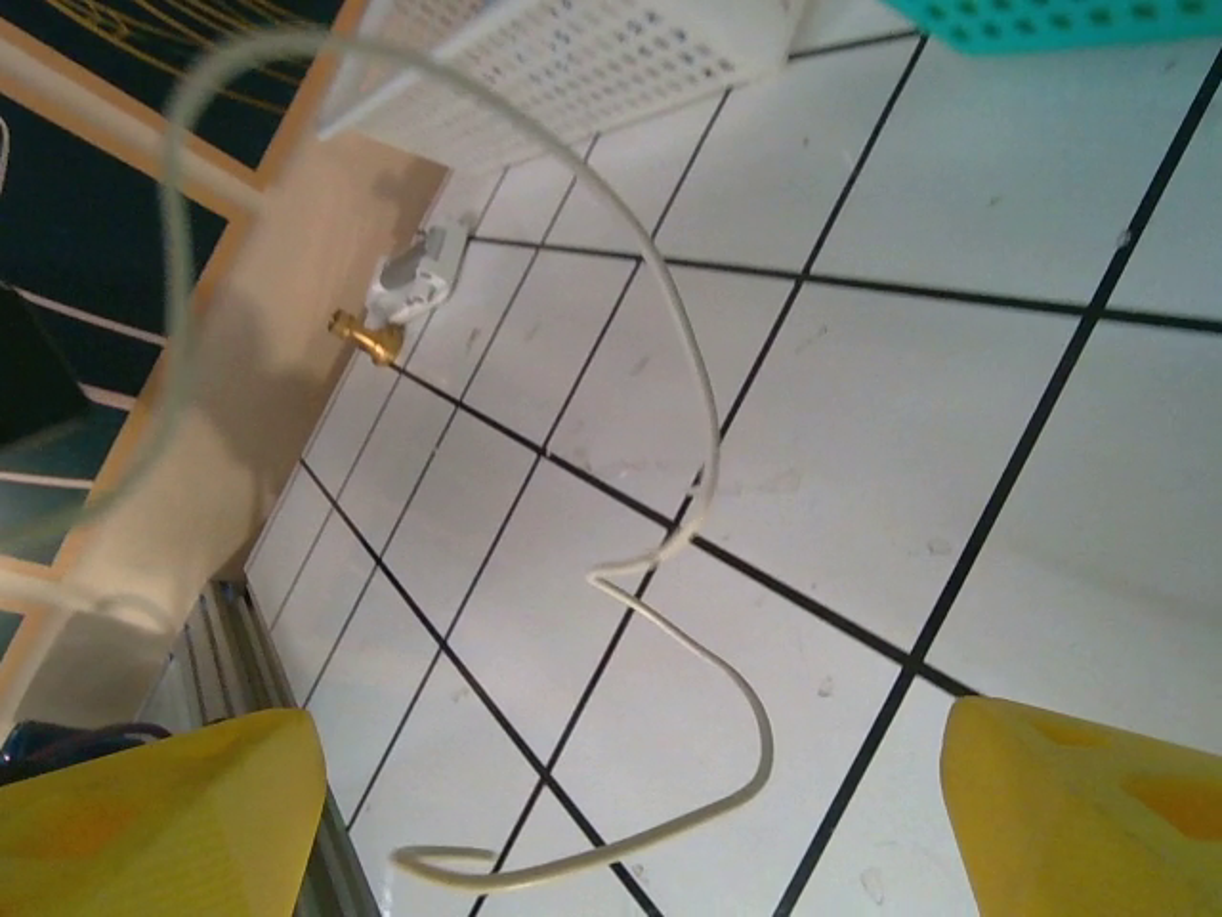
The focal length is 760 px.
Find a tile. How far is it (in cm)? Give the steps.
Pixel: (898, 440)
Opposite edges: (795, 585), (942, 302)
Size in the image = √((942 − 795)² + (585 − 302)²) = 319 px
True size ≈ 9.4 cm
Distance = focal length × true size ÷ size in the image = 760 × 9.4 ÷ 319 = 22.4 cm
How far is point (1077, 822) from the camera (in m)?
0.067
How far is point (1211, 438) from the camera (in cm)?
16.1
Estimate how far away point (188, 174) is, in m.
0.563
